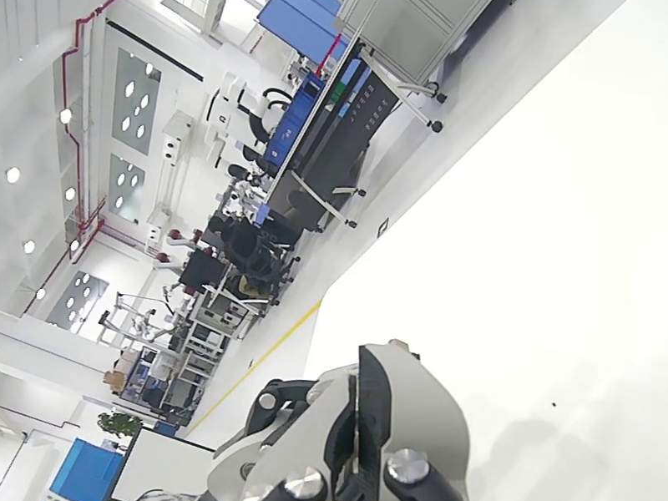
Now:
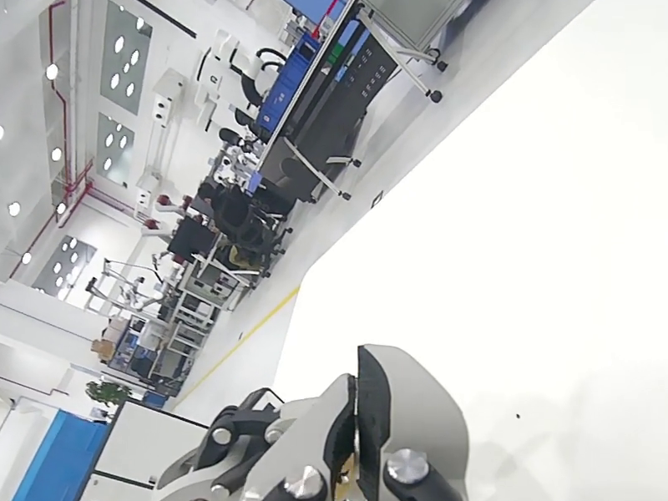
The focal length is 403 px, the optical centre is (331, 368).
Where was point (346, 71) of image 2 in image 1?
[349, 107]
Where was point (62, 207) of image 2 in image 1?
[75, 244]
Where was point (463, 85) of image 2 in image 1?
[462, 115]
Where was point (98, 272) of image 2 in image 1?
[110, 306]
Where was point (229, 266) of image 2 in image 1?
[238, 296]
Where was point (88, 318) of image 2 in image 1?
[100, 350]
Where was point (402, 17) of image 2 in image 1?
[401, 54]
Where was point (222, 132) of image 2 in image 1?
[231, 168]
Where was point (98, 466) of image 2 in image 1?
[114, 494]
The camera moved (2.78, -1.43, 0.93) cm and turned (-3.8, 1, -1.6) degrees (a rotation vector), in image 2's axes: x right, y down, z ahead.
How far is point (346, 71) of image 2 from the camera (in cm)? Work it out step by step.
Match in image 1: (349, 107)
Lens distortion: small
Without the rotation = (349, 107) rotated by (3.8, -1, 1.6) degrees = (351, 68)
Shift in x = 351 − 346 = 5 px, too small to triangulate
Depth ≈ 251.9 cm
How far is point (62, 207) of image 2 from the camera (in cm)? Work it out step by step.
Match in image 1: (75, 244)
Lens distortion: too large to triangulate
Depth ≈ 530.1 cm
